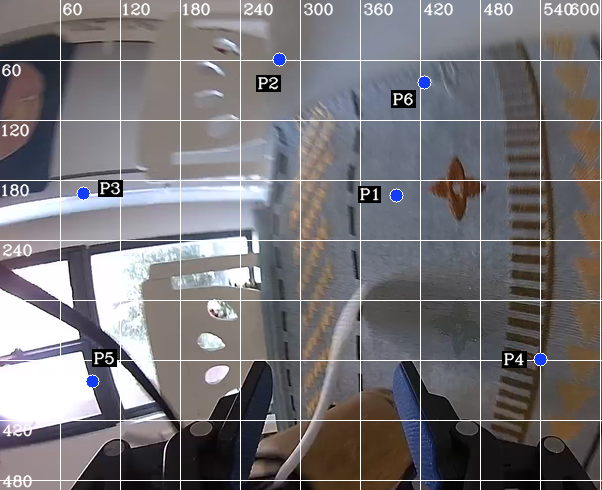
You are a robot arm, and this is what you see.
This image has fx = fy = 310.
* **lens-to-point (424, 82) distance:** 0.210 meters.
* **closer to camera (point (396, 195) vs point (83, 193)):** Point (396, 195).
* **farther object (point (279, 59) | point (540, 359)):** Point (279, 59).
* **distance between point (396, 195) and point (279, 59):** 0.299 meters.
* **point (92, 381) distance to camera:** 1.284 meters.
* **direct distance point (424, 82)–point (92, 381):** 1.868 meters.
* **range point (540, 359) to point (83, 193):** 1.021 meters.
